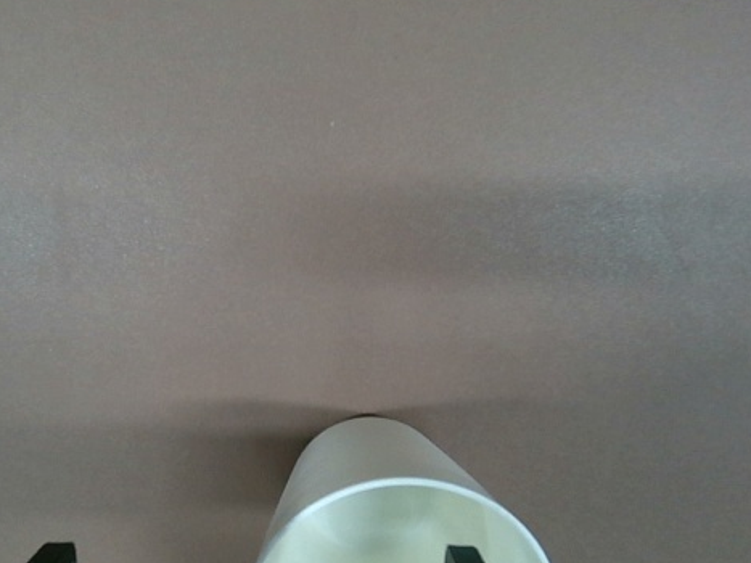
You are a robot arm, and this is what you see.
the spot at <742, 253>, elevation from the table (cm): 0.0
